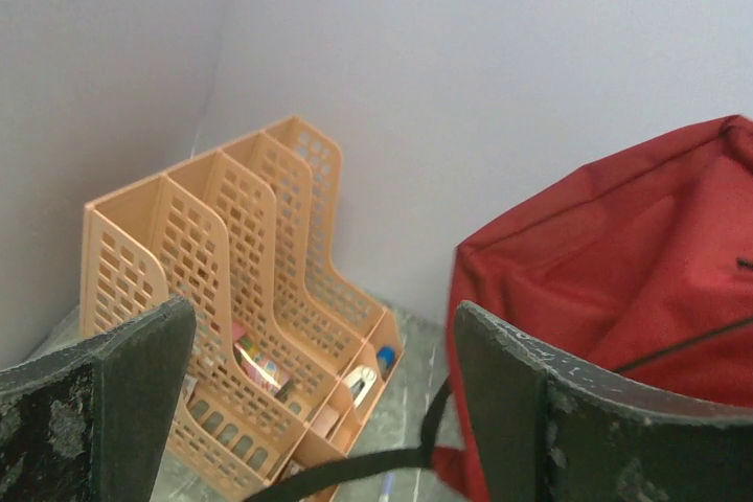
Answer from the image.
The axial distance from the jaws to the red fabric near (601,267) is 18.5 cm.
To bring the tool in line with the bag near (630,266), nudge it right.
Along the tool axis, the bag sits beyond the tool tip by 17.8 cm.
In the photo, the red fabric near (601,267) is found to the right of the gripper.
